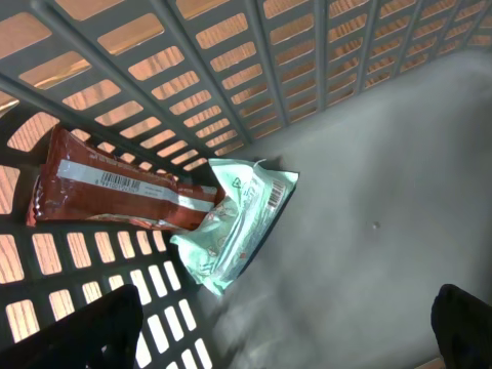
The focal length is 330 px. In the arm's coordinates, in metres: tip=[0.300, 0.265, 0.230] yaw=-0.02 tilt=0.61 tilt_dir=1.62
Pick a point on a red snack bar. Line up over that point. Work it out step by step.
Red snack bar: pixel (92, 188)
Where the gripper would land: (294, 258)
Error right in the picture ≈ -0.113 m
Error up in the picture ≈ 0.045 m
Picture right, in the arm's axes = (cos(yaw), sin(yaw)) = (cos(-0.02), sin(-0.02)) = (1.000, -0.020)
Picture up, in the arm's axes = (-sin(yaw), cos(yaw)) = (0.020, 1.000)
Move = error right × picture right + error up × picture up = -0.113 × (1.000, -0.020) + 0.045 × (0.020, 1.000) = (-0.112, 0.047) m
Goal = tip + move = (0.300, 0.265) + (-0.112, 0.047) = (0.188, 0.312) m
Length of the move = √((-0.112)² + 0.047²) = 0.121 m
Lined up already (within 0.02 m)? 0.121 ≥ 0.02, so no
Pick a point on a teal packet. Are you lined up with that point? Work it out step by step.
Teal packet: pixel (217, 246)
Where the gripper would land: (294, 258)
Error right in the picture ≈ -0.061 m
Error up in the picture ≈ 0.011 m
Picture right, in the arm's axes = (cos(yaw), sin(yaw)) = (cos(-0.02), sin(-0.02)) = (1.000, -0.020)
Picture up, in the arm's axes = (-sin(yaw), cos(yaw)) = (0.020, 1.000)
Move = error right × picture right + error up × picture up = -0.061 × (1.000, -0.020) + 0.011 × (0.020, 1.000) = (-0.061, 0.012) m
Goal = tip + move = (0.300, 0.265) + (-0.061, 0.012) = (0.239, 0.277) m
Length of the move = √((-0.061)² + 0.012²) = 0.062 m
Lined up (within 0.02 m)? 0.062 ≥ 0.02, so no
